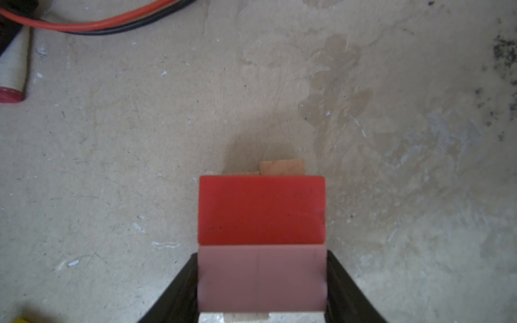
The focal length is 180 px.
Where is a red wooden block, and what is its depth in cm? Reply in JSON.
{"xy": [254, 210], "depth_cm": 8.4}
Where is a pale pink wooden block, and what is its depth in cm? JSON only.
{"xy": [252, 278], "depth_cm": 8.1}
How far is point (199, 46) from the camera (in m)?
0.118
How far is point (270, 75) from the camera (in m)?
0.118
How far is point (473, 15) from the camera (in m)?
0.122
